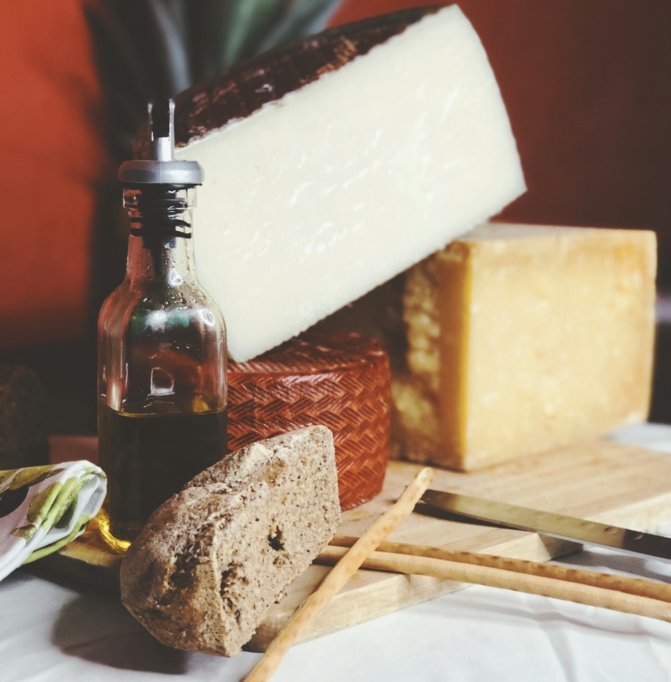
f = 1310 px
[request] dist the bottle spout cap at (161, 154) to the glass oil bottle at (159, 346) (centimetres)?
[reply] 8.4 centimetres.
[request] how far away is the glass oil bottle at (159, 346) from the camera in this shot
[centimetres]
[reply] 57.0 centimetres.
[request] In this picture, how far from the camera is the bottle spout cap (centimetres)?
[reply] 54.6 centimetres.
[request] Looking from the camera, how much further away is the yellow cheese block at (525, 343) than pixel (278, 395) (centimetres)?
[reply] 9.8 centimetres.
[request] Which is closer to the camera if you compare the block of aged cheese at (343, 167) and the crusty bread slice?
[reply] The crusty bread slice.
